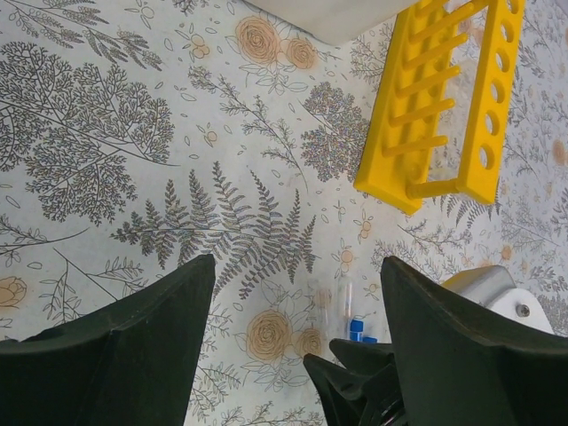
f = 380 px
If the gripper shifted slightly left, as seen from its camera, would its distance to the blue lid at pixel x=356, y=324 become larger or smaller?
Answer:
larger
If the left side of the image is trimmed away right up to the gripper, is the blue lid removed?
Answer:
no
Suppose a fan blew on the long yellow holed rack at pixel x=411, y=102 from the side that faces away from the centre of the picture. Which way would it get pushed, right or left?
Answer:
left
